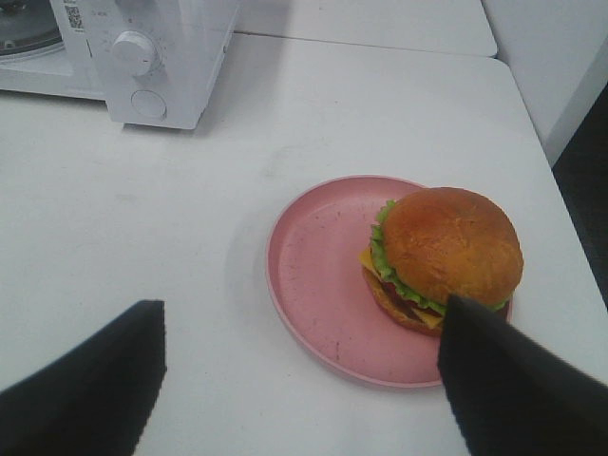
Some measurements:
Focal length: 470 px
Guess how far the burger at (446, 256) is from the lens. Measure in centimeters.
about 32.7 cm
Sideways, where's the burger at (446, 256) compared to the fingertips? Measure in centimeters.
right 10.2 cm
